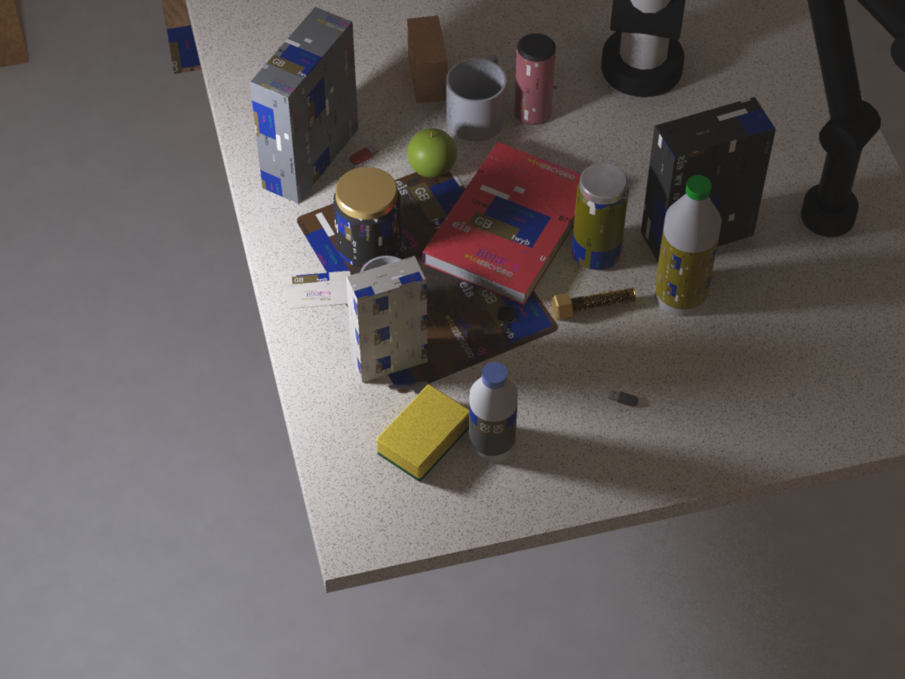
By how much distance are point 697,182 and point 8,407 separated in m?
1.501

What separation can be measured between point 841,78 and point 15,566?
1592 millimetres

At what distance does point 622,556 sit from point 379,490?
0.925 meters

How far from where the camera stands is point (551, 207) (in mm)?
2519

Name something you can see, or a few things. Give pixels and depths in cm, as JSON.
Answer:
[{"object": "box", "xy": [305, 104], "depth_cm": 244.2}, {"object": "key", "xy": [505, 317], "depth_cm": 243.6}]

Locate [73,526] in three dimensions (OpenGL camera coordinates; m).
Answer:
(-0.635, -0.313, -3.144)

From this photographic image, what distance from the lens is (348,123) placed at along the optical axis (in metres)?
2.593

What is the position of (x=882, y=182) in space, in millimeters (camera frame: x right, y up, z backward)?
(592, 216, -2580)

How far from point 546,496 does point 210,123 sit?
5.400 feet

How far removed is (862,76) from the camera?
376.7cm

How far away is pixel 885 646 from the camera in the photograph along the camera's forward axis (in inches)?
118.72

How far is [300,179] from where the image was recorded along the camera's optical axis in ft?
8.285

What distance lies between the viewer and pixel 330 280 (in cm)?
247.4

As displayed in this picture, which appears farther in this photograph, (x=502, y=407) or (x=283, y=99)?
(x=283, y=99)

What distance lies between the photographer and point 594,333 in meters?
2.425

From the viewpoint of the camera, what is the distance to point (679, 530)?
3142 mm

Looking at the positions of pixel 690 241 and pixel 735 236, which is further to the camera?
pixel 735 236
